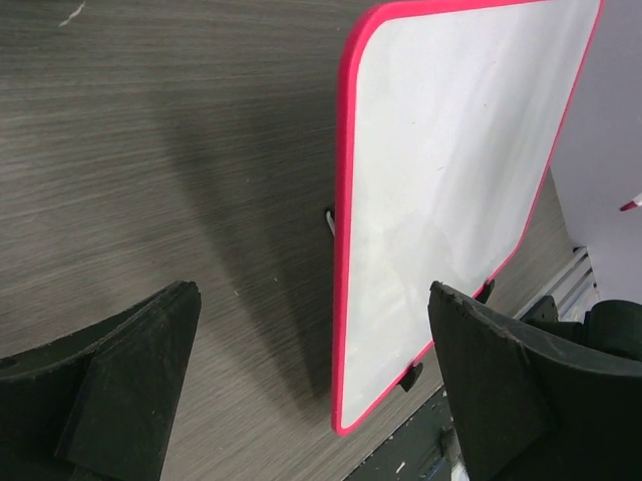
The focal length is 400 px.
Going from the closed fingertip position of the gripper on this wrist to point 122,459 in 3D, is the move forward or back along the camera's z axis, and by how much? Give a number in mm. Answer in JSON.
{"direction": "back", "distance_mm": 59}

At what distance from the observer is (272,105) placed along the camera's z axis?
1.057 ft

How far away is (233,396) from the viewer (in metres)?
0.267

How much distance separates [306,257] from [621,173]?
60.6cm

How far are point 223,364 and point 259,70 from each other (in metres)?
0.229

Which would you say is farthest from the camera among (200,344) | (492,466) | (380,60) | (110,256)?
(200,344)

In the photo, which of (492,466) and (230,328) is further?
(230,328)

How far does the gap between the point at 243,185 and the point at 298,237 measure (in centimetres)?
6.1

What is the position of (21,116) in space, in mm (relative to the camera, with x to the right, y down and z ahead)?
(-165, -69, 214)

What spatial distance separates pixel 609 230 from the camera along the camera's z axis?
68.0 cm

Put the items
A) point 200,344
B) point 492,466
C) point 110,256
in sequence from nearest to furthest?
point 492,466 → point 110,256 → point 200,344

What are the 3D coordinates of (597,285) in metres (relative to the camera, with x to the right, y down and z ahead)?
(0.517, 0.080, 0.732)

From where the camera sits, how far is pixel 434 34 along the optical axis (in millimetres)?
170

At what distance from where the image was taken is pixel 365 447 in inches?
13.07

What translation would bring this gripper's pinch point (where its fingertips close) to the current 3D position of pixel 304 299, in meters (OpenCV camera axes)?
(-0.011, 0.027, 0.165)

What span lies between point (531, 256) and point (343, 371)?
0.456 meters

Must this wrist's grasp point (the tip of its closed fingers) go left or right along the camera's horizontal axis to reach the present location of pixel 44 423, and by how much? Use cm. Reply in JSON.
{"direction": "left", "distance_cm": 4.2}

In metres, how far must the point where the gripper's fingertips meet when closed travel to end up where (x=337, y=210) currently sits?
0.043

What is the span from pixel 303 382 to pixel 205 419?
0.260 feet

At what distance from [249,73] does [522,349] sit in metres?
0.296

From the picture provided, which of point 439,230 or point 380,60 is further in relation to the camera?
point 439,230

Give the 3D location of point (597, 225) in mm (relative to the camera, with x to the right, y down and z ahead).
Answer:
(488, -30, 691)

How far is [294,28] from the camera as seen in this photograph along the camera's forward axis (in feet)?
1.147

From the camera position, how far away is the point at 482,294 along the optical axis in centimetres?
43.0

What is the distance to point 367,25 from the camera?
0.137 m

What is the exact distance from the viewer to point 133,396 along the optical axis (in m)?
0.095

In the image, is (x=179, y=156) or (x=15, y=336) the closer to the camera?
(x=15, y=336)
